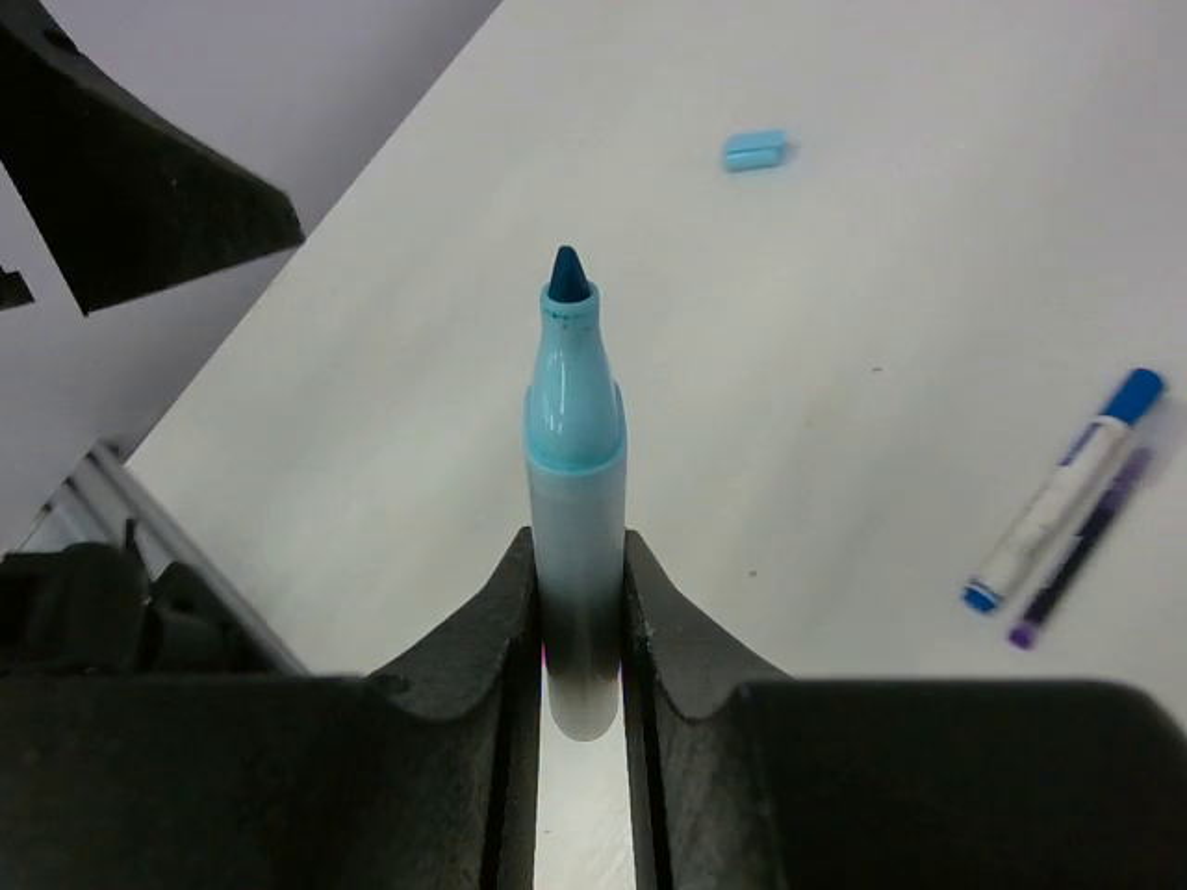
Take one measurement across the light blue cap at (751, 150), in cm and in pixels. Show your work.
Physical size ≈ 4.8 cm
Endpoints: (721, 155), (791, 145)
Size in the image = sqrt((791 - 721)^2 + (155 - 145)^2) = 71 px
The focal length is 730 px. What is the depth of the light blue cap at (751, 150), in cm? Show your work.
Distance = focal length * physical size / size in the image = 730 * 4.8 / 71 = 49.4 cm
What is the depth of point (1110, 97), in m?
0.427
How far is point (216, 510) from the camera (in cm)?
58.0
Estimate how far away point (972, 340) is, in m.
0.396
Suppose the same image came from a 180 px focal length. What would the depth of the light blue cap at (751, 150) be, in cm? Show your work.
Distance = focal length * physical size / size in the image = 180 * 4.8 / 71 = 12.2 cm
